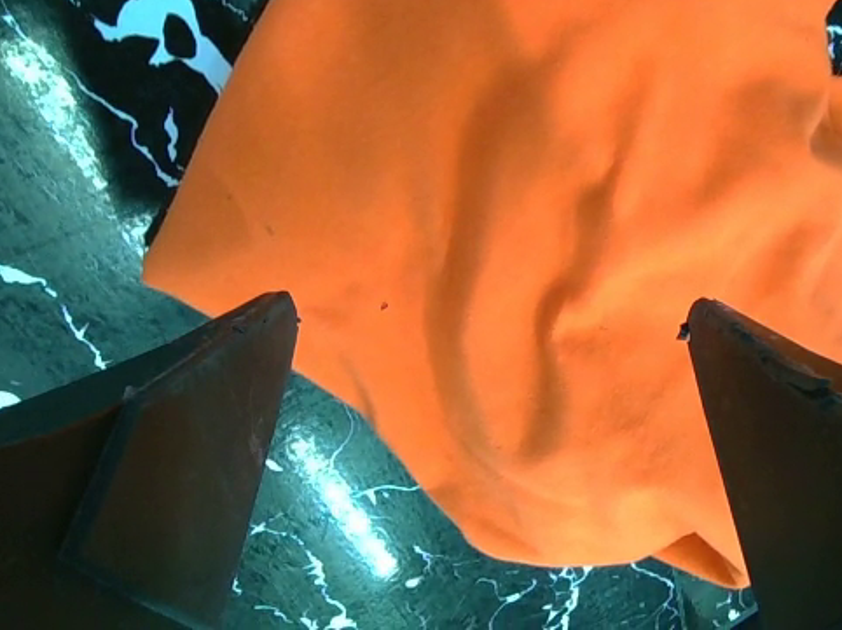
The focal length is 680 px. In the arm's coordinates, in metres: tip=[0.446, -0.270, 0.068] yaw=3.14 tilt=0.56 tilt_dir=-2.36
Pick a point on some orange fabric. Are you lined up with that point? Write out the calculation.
Orange fabric: at (531, 114)
Where the gripper would land: (452, 249)
Gap right in the picture ≈ 0.019 m
Gap up in the picture ≈ 0.034 m
Picture right, in the arm's axes = (cos(yaw), sin(yaw)) = (cos(3.14), sin(3.14)) = (-1.000, 0.002)
Picture up, in the arm's axes = (-sin(yaw), cos(yaw)) = (-0.002, -1.000)
Move = gap right × picture right + gap up × picture up = 0.019 × (-1.000, 0.002) + 0.034 × (-0.002, -1.000) = (-0.019, -0.034) m
Goal = tip + move = (0.446, -0.270) + (-0.019, -0.034) = (0.427, -0.304) m
Length of the move = √((-0.019)² + (-0.034)²) = 0.039 m
Lined up (within 0.02 m)? 0.039 ≥ 0.02, so no
